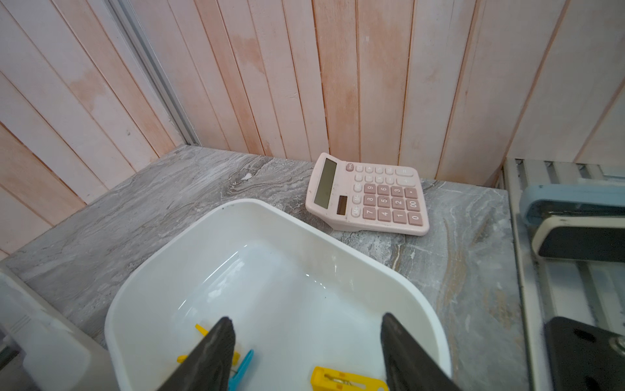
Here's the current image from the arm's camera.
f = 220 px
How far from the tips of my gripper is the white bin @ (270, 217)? 0.150 m
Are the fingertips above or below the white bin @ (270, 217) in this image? below
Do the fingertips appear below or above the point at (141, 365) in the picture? above
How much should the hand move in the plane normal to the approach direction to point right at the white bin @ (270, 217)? 0.039 m to the left and 0.034 m down
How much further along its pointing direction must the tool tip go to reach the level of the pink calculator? 0.192 m
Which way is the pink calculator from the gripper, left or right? right
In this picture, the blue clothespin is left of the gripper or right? left
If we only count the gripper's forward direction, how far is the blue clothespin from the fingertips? 0.040 m
